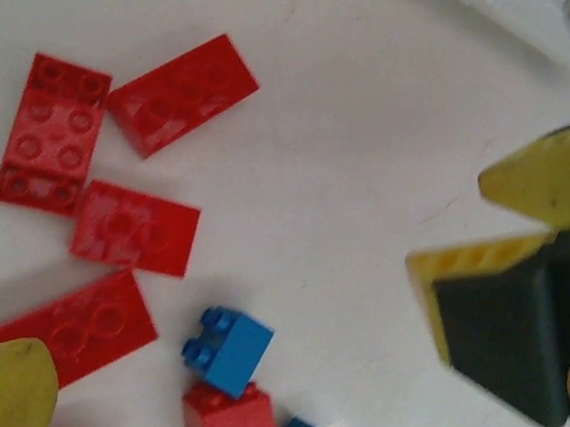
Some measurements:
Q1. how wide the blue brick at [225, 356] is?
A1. 3 cm.

